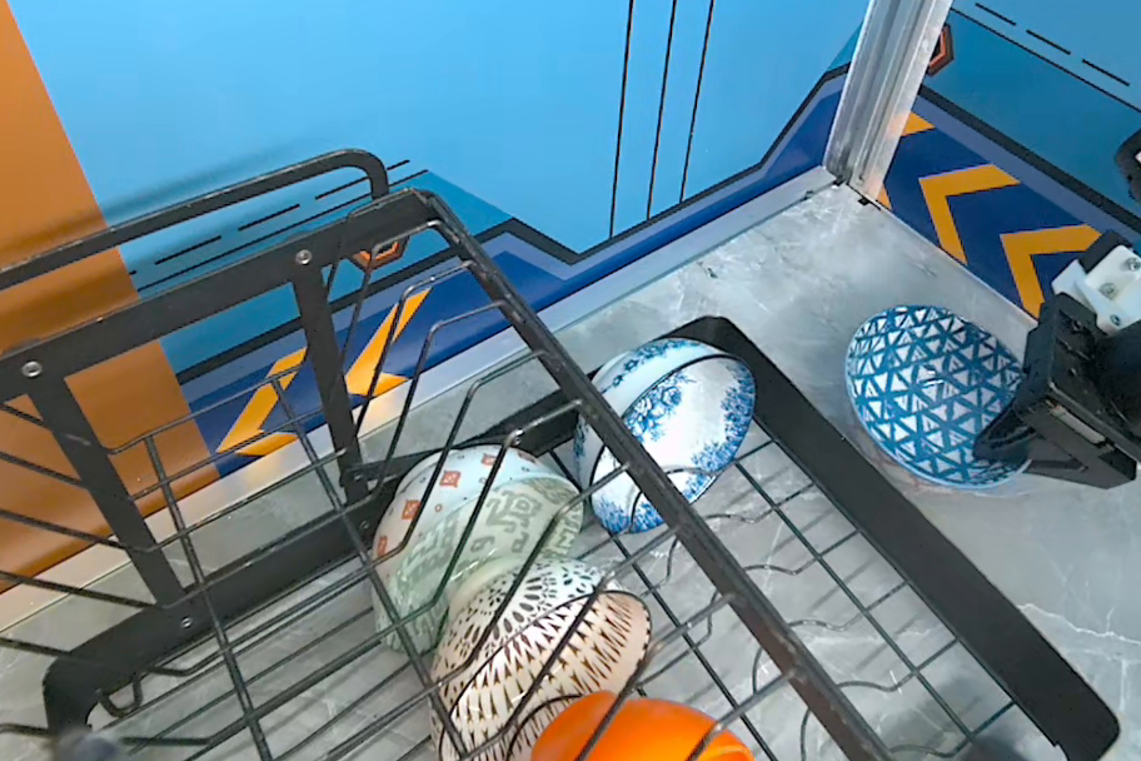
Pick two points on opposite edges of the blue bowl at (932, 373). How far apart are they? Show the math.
Real size ≈ 10.8 cm
Opposite edges: (931, 307), (939, 484)
Apparent size = √((939 - 931)² + (484 - 307)²) = 177 px
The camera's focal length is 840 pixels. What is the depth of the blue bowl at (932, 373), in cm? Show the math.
Depth = focal length · real size / apparent size = 840 · 10.8 / 177 = 51.3 cm
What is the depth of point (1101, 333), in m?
0.449
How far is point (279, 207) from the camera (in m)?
0.460
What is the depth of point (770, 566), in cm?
48.1
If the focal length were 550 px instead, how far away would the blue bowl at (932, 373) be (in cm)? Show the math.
Depth = focal length · real size / apparent size = 550 · 10.8 / 177 = 33.6 cm
